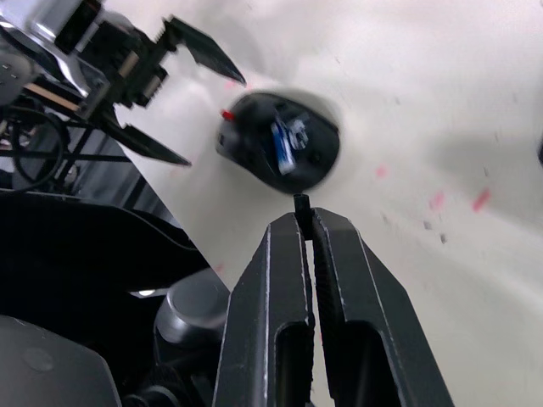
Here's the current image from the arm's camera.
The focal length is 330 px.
| far object the blue battery at pixel (282, 144) vs the point at (407, 160) | the blue battery at pixel (282, 144) |
| far object the receiver at pixel (300, 202) vs the point at (357, 82) | the point at (357, 82) |
| far object the point at (121, 75) vs the point at (405, 240) | the point at (121, 75) |
| far object the point at (159, 320) vs the point at (117, 45) | the point at (159, 320) |
| the point at (375, 66) camera distance | 8.6 inches |
| distance the blue battery at pixel (282, 144) to the receiver at pixel (300, 202) | 4.7 inches |
| dist the point at (357, 82) to the point at (121, 75) | 6.5 inches |
